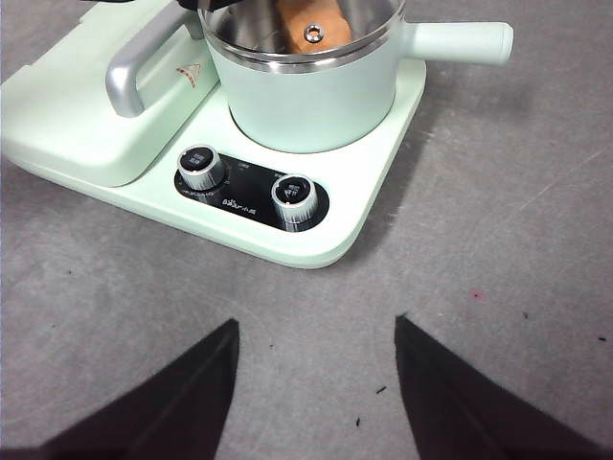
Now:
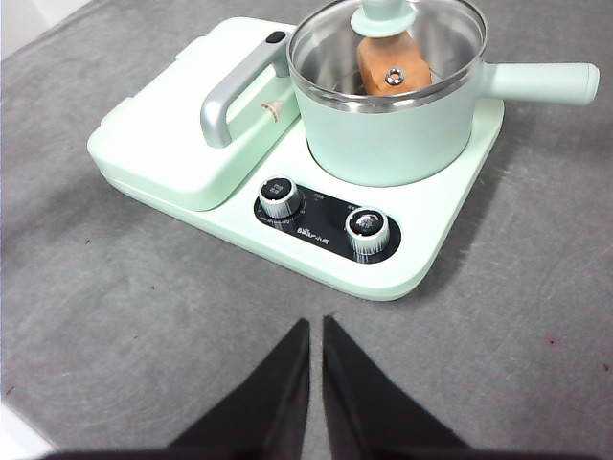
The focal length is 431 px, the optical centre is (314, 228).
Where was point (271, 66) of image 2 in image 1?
[184, 27]
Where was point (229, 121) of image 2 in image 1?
[139, 87]
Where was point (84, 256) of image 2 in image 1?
out of view
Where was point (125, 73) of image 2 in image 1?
[26, 39]
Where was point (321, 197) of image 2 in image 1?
[246, 166]
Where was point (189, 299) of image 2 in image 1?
[110, 282]
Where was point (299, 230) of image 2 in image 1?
[224, 202]
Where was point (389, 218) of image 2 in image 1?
[316, 184]
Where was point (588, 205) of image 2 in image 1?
[506, 163]
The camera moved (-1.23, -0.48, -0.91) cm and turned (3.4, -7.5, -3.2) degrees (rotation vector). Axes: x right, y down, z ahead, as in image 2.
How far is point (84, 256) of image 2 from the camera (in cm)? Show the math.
Same point in image 1: out of view, so can't triangulate
Depth ≈ 45.7 cm
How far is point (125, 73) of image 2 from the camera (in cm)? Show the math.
Same point in image 1: (26, 39)
Lens distortion: small
Without the rotation = (26, 39) rotated by (-3.4, 7.5, 3.2) degrees = (116, 68)
Shift in x = 116 - 125 = -9 px, too small to triangulate
Depth ≈ 66.7 cm
